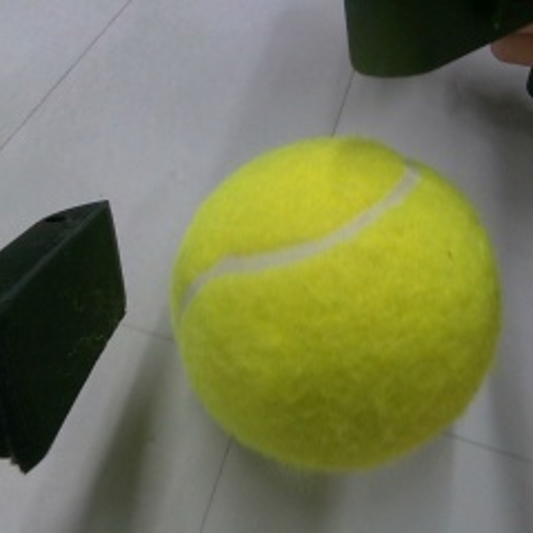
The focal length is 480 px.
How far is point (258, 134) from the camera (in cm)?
17.0
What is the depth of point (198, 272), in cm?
8.2
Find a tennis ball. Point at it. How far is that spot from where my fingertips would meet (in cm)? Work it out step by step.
Where the fingertips would meet: at (325, 245), depth ~ 10.8 cm
Tennis ball: at (334, 294), depth ~ 7.2 cm
Ahead = object depth - fingertip depth = 7.2 - 10.8 = -3.6 cm
Right of the fingertips ~ 0.0 cm
Down from the fingertips ~ 0.9 cm
Total distance = sqrt(ahead**2 + right**2 + down**2) = sqrt((-3.6)**2 + 0.0**2 + 0.9**2) = 3.7 cm
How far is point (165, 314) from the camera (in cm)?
12.8
